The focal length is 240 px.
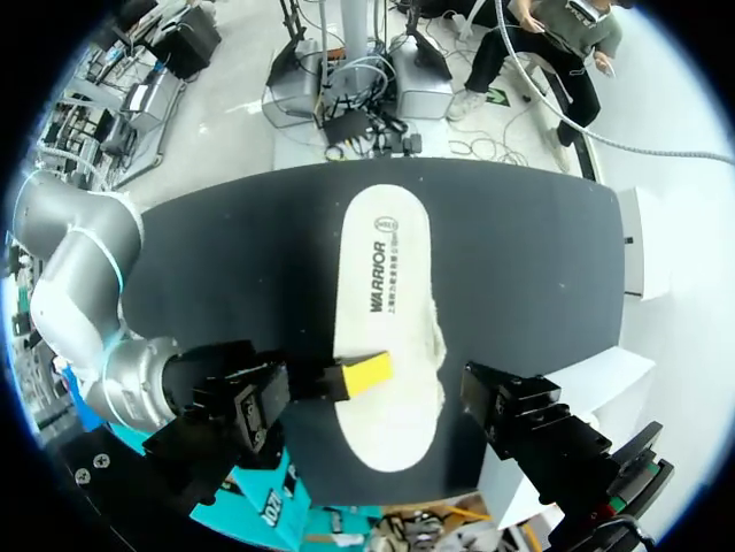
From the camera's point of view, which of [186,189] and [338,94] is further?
[186,189]

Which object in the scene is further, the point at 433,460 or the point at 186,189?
the point at 186,189

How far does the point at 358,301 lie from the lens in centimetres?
17.6

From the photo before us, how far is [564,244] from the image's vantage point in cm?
33.1

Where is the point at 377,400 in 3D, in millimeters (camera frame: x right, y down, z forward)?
(3, 93, 177)

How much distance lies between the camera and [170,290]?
0.33m

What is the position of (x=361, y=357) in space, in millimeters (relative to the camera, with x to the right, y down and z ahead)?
(-9, 54, 172)

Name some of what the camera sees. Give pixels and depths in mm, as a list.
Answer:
- insole [385, 288]: 177 mm

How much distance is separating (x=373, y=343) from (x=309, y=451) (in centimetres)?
34.3

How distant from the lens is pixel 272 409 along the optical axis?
8.4cm

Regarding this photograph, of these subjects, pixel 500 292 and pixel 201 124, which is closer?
pixel 500 292

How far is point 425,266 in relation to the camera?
177 millimetres

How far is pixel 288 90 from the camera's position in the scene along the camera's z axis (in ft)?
2.27

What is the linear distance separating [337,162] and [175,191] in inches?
54.14

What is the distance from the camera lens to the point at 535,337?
34.5 centimetres

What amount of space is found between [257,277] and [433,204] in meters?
0.28

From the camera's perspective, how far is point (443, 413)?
0.35 meters

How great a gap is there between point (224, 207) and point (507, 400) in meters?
0.41
